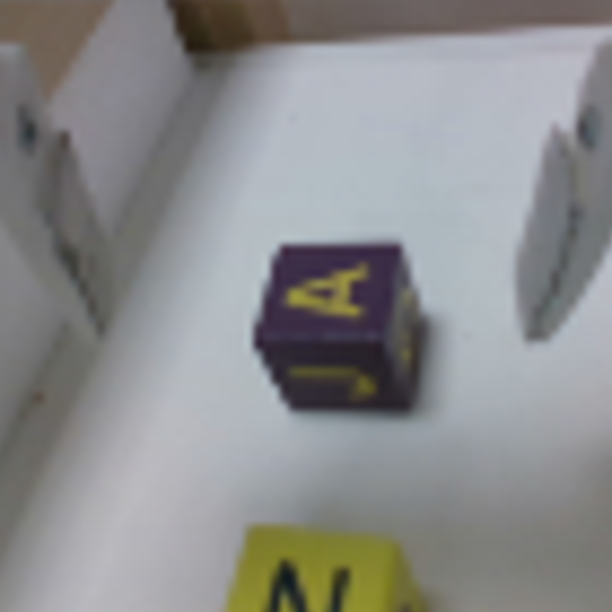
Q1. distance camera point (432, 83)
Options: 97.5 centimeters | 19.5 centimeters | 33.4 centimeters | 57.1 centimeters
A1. 33.4 centimeters

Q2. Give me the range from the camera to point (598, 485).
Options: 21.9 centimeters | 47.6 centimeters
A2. 21.9 centimeters

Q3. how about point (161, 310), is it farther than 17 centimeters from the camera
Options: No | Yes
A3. Yes

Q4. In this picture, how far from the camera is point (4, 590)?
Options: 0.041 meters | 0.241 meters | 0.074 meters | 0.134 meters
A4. 0.241 meters

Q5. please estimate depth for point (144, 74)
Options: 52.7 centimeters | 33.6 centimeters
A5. 33.6 centimeters

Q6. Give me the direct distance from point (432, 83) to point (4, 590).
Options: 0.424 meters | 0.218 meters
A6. 0.218 meters

